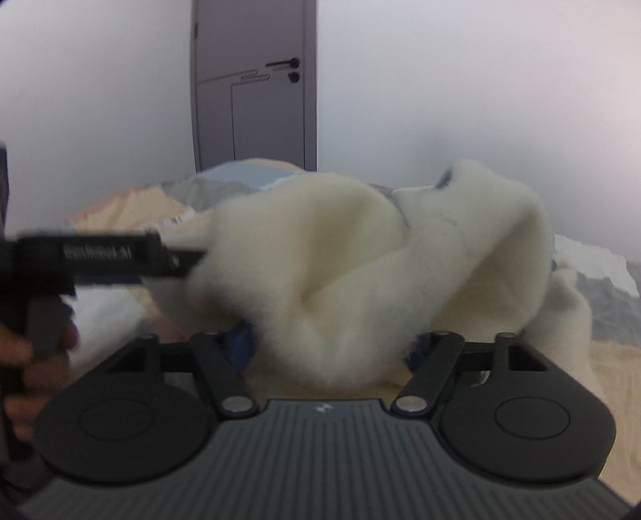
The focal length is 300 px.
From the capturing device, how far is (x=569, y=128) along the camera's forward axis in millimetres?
802

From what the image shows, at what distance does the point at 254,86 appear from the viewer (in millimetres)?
1553

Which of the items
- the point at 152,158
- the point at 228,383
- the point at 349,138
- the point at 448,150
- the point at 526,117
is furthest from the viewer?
the point at 152,158

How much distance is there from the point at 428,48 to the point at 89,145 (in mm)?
1825

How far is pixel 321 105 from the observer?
1396 millimetres

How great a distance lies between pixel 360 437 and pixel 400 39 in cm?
141.3

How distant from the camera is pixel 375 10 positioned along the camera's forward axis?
40.51 inches

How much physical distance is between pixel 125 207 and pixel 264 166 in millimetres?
533

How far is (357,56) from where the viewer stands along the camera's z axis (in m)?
1.185

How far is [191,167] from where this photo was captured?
1978 millimetres

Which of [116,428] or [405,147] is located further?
[405,147]

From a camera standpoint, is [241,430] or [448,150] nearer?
[241,430]

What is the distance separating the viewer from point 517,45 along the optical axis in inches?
30.82

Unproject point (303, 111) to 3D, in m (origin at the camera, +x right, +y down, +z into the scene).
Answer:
(-0.113, -0.730, 1.458)

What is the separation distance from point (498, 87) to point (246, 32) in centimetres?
142.2

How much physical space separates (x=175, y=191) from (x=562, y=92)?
4.627 ft

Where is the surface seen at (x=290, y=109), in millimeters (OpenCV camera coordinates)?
(-189, -760, 1494)

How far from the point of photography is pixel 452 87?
102.3cm

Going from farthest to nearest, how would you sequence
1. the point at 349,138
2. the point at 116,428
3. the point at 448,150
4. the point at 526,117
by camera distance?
the point at 349,138, the point at 448,150, the point at 526,117, the point at 116,428

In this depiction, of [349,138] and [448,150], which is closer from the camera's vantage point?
[448,150]

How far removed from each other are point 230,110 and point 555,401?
6.633ft

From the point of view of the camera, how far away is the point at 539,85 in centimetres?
80.7

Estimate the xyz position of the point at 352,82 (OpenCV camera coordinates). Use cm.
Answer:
(12.4, -79.0, 125.7)
